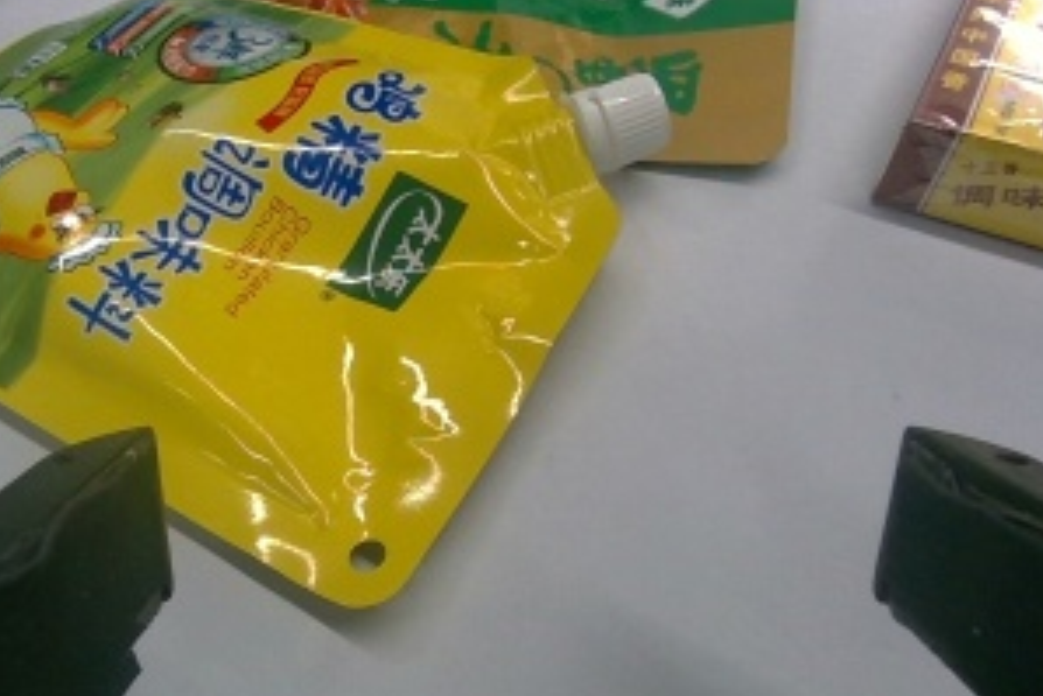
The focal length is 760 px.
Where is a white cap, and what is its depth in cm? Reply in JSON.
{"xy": [621, 113], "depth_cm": 18.6}
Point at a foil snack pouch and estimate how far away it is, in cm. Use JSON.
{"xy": [236, 229], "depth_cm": 17.8}
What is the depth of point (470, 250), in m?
0.173
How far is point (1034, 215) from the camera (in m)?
0.172
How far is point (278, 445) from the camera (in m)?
0.150
